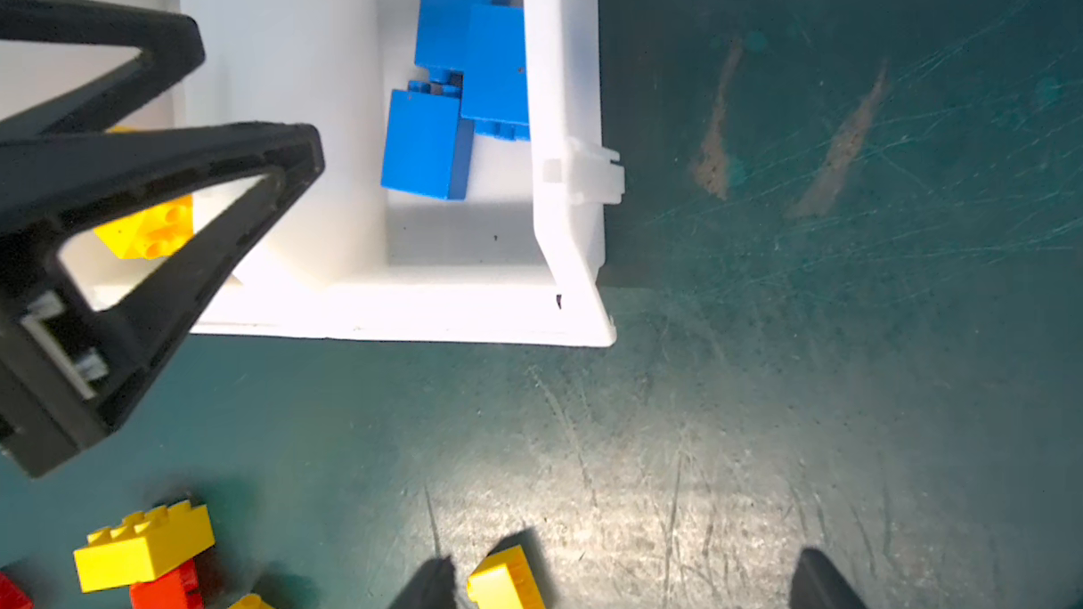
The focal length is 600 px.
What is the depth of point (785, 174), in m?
0.225
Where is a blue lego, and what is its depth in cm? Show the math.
Location: (425, 163)
Edges: (386, 140), (471, 150)
Apparent size = √((471 − 386)² + (150 − 140)²) = 86 px
Physical size ≈ 3.5 cm
Depth = focal length × physical size ÷ apparent size = 600 × 3.5 ÷ 86 = 24.4 cm
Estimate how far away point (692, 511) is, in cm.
24.0
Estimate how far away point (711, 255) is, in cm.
23.3
